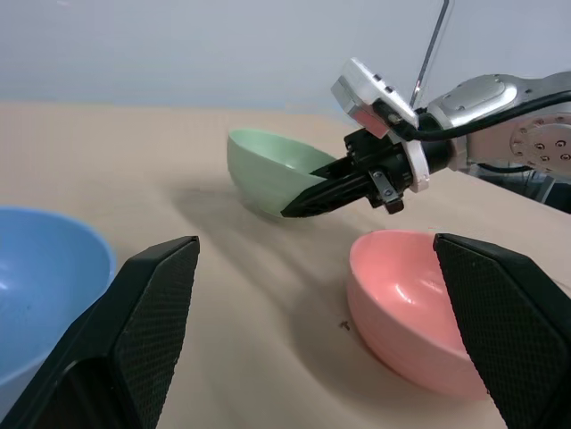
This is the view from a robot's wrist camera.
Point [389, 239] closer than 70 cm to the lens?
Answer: yes
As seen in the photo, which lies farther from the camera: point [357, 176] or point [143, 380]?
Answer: point [357, 176]
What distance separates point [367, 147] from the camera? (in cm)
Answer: 28.1
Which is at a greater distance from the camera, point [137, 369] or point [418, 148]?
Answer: point [418, 148]
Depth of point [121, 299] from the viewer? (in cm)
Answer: 6.5
